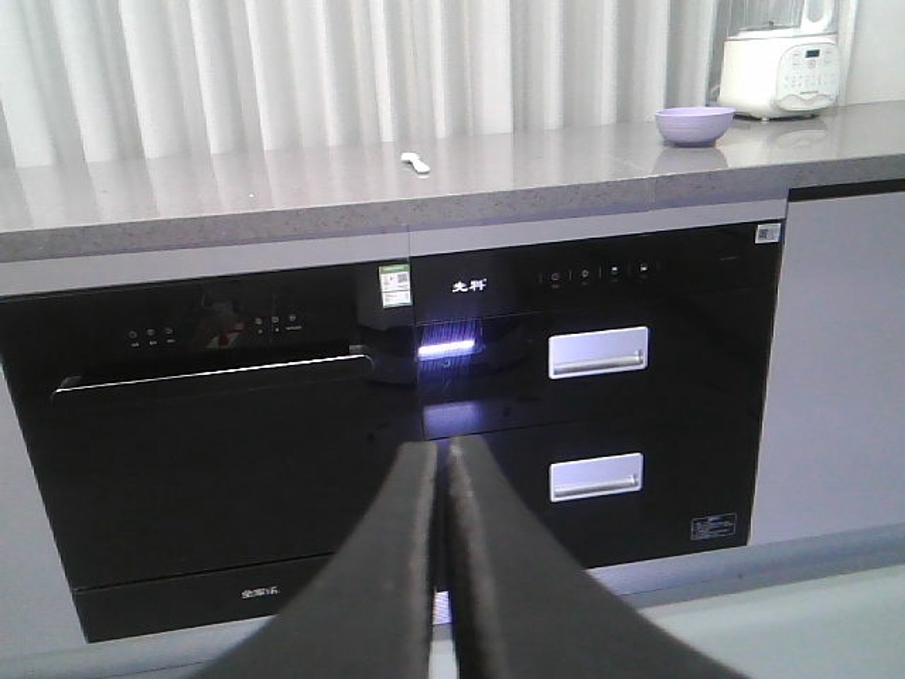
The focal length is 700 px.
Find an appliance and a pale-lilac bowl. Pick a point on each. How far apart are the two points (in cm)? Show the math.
Appliance: at (781, 50), depth ≈ 141.9 cm
Pale-lilac bowl: at (686, 126), depth ≈ 120.6 cm
Offset in the image plane ≈ 33.7 cm
Depth offset = 141.9 - 120.6 = 21.3 cm
Straight-line distance = √(offset in the image plane² + depth offset²) = √(33.7² + 21.3²) = 39.9 cm
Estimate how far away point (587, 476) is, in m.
1.220
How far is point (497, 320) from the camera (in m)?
1.090
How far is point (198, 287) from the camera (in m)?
1.003
